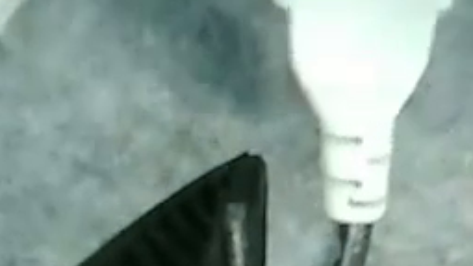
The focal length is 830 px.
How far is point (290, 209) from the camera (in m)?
0.134
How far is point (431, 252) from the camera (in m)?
0.138
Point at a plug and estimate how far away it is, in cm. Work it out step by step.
Position in the image: (364, 10)
Edges: (290, 39), (433, 39)
Span in pixels = 433 - 290 = 143 px
Actual span ~ 1.9 cm
Distance = focal length * actual span / span in pixels = 830 * 1.9 / 143 = 11.0 cm
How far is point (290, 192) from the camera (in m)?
0.133
